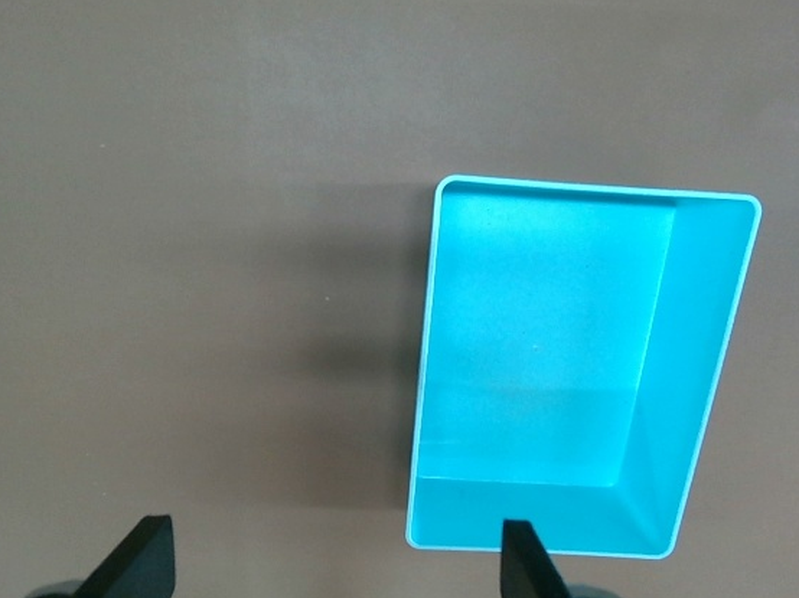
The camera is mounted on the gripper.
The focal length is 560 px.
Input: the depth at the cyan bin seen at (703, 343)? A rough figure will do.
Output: 46 centimeters.
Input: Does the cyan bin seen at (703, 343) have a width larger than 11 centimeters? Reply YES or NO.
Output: YES.
